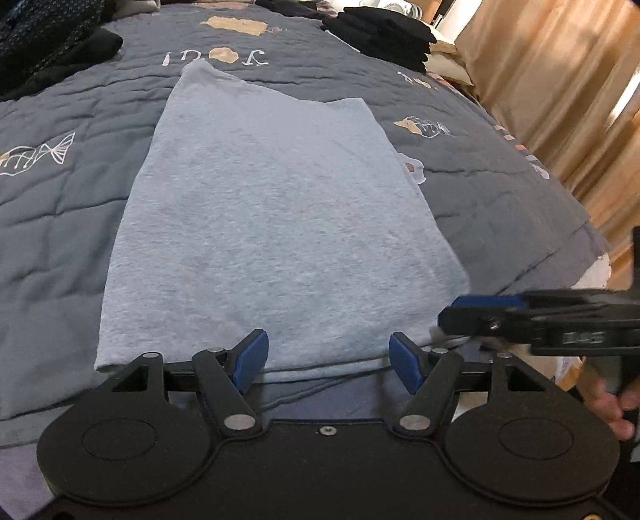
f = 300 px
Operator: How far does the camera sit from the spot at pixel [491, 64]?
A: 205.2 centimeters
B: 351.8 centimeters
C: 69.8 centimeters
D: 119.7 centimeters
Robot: D: 119.7 centimeters
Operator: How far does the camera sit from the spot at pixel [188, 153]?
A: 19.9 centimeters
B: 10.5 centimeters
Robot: A: 19.9 centimeters
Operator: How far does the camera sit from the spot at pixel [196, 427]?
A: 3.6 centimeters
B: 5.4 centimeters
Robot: B: 5.4 centimeters
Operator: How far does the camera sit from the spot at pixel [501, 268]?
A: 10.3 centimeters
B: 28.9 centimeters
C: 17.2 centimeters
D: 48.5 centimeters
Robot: B: 28.9 centimeters
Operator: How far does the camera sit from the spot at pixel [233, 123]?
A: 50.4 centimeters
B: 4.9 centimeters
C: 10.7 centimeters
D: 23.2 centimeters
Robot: D: 23.2 centimeters
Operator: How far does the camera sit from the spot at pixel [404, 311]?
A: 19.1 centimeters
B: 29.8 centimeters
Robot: A: 19.1 centimeters
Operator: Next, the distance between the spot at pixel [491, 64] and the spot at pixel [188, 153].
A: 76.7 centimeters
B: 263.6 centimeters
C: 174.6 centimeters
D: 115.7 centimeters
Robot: C: 174.6 centimeters
